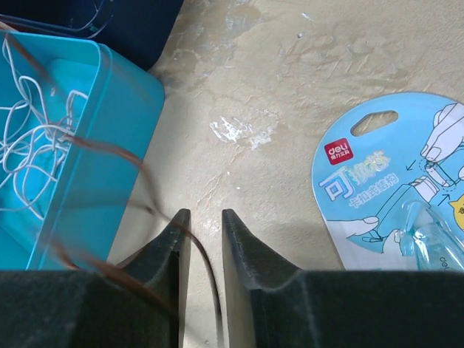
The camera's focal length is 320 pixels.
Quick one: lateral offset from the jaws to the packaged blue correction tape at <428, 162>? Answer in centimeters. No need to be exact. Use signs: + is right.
10
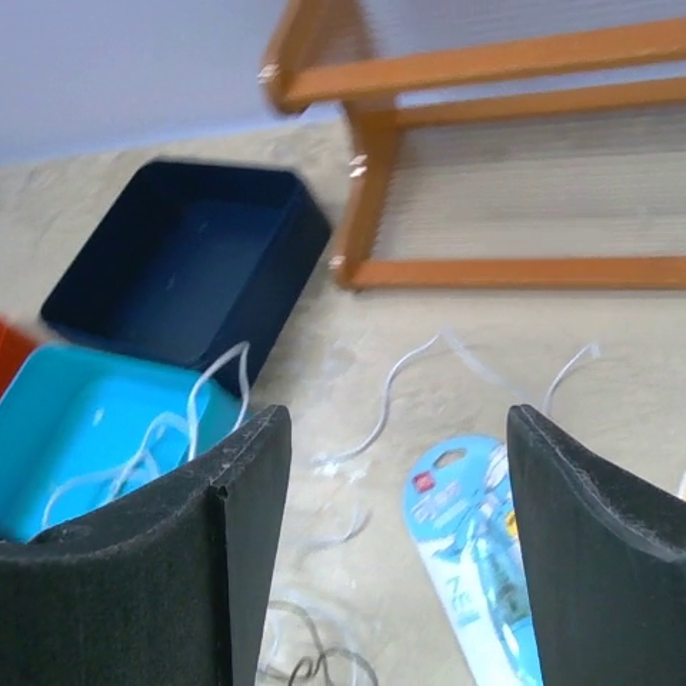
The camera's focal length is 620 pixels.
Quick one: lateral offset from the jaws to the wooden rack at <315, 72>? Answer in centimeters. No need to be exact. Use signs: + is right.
-5
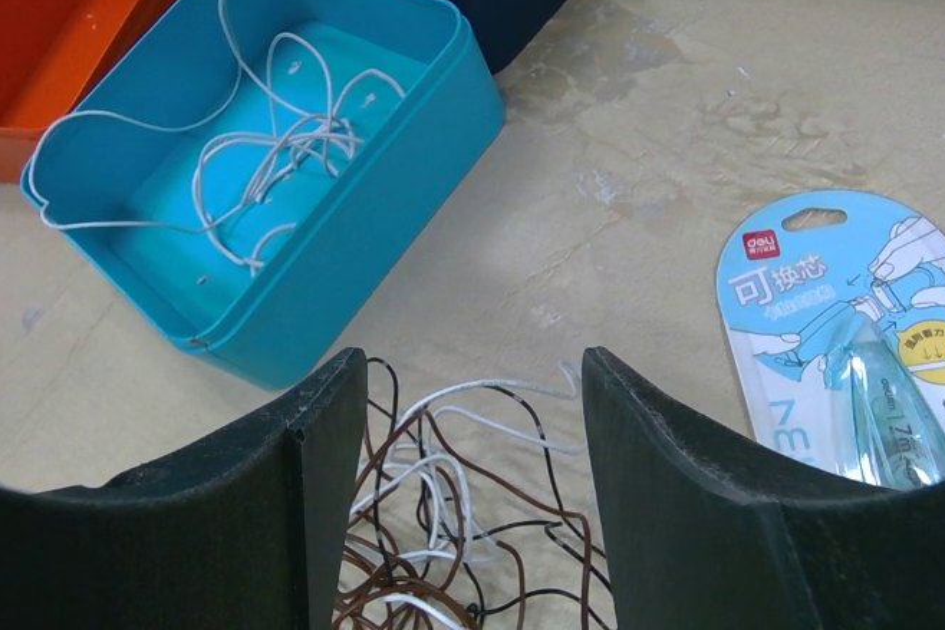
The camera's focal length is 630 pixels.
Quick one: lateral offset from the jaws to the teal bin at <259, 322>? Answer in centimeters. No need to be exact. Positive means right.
-8
